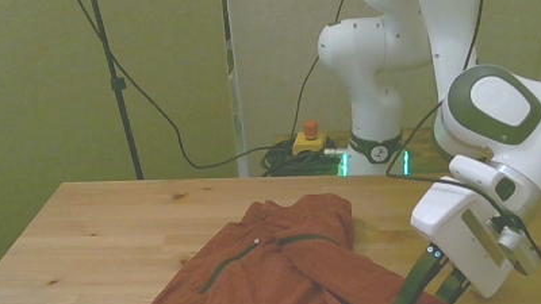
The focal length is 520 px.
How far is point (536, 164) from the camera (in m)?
0.595
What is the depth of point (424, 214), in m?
0.567
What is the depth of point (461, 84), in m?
0.613
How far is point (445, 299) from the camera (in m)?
0.643
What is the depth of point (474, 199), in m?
0.563
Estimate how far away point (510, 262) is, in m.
0.669
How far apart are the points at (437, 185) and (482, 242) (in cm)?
9.7
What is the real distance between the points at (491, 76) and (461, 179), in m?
0.129
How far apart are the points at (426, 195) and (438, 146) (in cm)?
17.5
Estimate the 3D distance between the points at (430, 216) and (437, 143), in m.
0.204
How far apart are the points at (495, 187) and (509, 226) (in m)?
0.075
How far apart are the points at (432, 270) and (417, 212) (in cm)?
7.3
